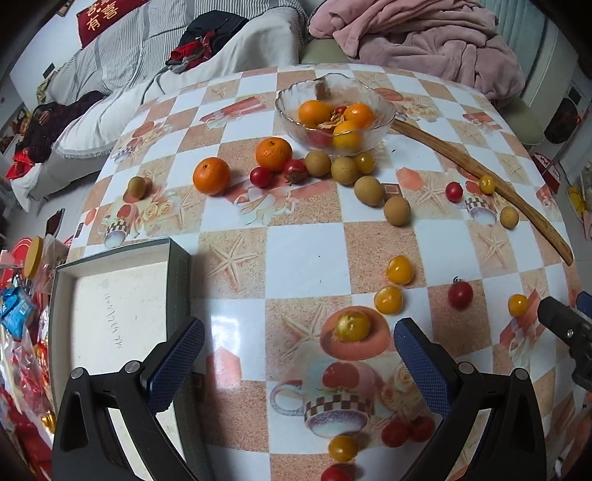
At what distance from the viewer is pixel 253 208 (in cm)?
20.9

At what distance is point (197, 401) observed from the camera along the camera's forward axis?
0.466ft

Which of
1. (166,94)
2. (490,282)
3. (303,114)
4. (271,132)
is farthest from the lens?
(166,94)

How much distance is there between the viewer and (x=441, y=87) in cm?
29.0

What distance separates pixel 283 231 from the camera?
0.196 meters

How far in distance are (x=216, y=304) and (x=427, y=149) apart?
11.36 inches

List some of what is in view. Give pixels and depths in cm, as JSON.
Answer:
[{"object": "open box", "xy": [118, 296], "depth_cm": 17.8}, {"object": "checkered table", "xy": [307, 259], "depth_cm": 18.4}]

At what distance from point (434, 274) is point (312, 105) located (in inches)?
8.54

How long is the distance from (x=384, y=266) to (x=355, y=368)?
0.273 feet

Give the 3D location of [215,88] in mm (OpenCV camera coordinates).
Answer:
(-151, -299, 316)

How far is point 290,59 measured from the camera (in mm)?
502

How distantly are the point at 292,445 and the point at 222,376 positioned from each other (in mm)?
77

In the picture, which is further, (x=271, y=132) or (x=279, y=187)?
(x=271, y=132)

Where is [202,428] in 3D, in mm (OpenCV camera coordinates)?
(-77, 142, 131)

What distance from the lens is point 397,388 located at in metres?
0.138

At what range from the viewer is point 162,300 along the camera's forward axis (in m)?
0.175

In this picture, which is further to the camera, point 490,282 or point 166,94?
point 166,94

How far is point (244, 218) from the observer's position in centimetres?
20.5
